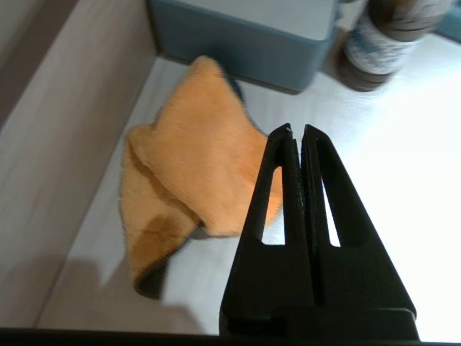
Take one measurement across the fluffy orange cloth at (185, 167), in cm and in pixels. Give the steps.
Real span ~ 13.8 cm
Opposite edges: (121, 210), (251, 124)
Span in pixels = sqrt((251 - 121)**2 + (210 - 124)**2) = 156 px
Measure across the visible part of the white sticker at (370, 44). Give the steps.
Real span ~ 5.8 cm
Opposite edges: (350, 33), (402, 63)
Span in pixels = sqrt((402 - 350)**2 + (63 - 33)**2) = 60 px
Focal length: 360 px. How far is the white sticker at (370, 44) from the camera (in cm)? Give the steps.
Distance = focal length * real span / span in pixels = 360 * 5.8 / 60 = 34.8 cm
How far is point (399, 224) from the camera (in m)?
0.35
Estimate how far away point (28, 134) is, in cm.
20.9
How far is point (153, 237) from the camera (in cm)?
30.3
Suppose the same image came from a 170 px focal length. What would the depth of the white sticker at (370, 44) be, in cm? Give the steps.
Distance = focal length * real span / span in pixels = 170 * 5.8 / 60 = 16.4 cm
